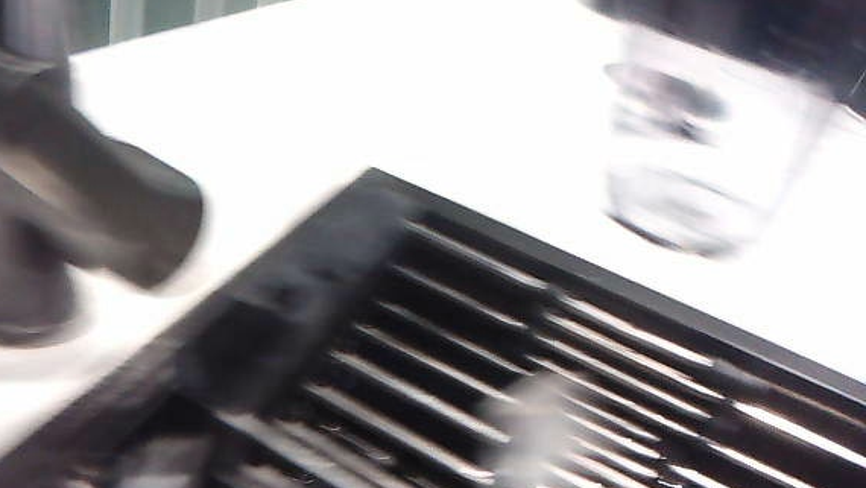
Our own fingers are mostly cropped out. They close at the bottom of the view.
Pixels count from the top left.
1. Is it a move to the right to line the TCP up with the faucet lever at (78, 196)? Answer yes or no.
No.
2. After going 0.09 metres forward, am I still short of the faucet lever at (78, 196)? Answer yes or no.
Yes.
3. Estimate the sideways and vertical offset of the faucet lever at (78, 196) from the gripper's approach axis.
Left by 0.088 metres, then down by 0.021 metres.
